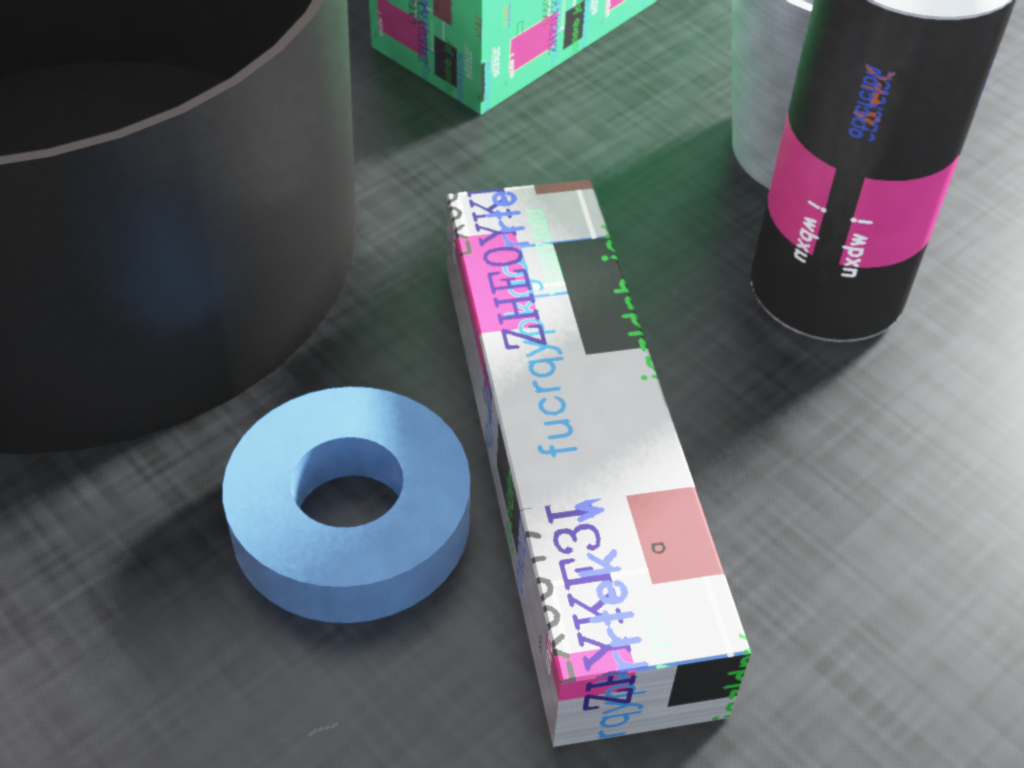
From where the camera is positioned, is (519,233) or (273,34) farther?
(273,34)

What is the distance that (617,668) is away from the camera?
0.332 m

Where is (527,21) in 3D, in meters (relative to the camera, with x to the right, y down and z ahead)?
(0.006, -0.137, 0.513)

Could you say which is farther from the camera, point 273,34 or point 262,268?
point 273,34

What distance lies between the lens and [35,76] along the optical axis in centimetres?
52.6

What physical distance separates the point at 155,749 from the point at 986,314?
30.2 cm

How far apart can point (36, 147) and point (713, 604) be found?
1.013 feet

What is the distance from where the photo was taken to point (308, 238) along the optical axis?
0.418 m

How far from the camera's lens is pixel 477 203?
1.440 feet

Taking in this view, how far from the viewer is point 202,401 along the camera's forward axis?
0.422m

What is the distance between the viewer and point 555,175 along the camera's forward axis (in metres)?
0.504

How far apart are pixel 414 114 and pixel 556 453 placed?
0.200 meters

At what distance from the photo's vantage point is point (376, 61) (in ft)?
1.788

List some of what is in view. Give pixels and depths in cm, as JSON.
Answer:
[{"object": "box", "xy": [588, 471], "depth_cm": 37.1}]

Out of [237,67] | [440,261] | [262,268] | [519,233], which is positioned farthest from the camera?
[237,67]

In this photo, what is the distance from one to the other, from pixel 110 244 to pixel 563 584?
0.148 meters

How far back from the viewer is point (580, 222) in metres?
0.435

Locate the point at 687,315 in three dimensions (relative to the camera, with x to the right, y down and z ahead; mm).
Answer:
(59, -23, 459)
